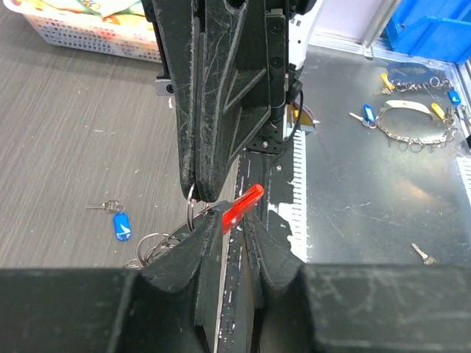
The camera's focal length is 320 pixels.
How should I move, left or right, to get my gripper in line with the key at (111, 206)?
Left, I think.
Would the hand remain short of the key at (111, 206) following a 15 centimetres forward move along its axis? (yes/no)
Yes.
